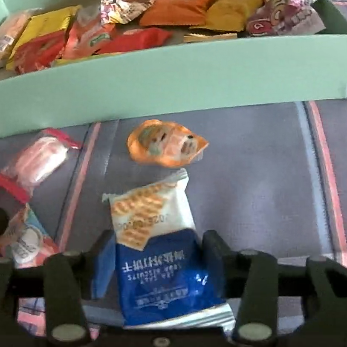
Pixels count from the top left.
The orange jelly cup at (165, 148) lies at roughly 19.0 centimeters from the camera.
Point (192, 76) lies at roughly 20.7 centimeters from the camera.
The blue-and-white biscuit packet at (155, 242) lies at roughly 13.8 centimeters from the camera.
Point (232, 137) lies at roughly 21.3 centimeters from the camera.
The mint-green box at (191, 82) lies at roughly 21.1 centimeters from the camera.
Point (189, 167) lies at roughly 20.4 centimeters from the camera.
